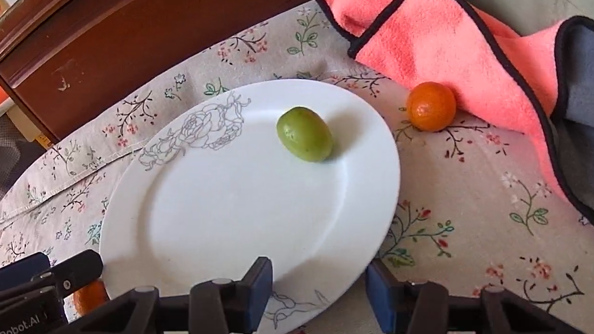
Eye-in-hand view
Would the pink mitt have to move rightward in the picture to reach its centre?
no
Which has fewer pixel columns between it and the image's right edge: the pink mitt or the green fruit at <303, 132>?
the pink mitt
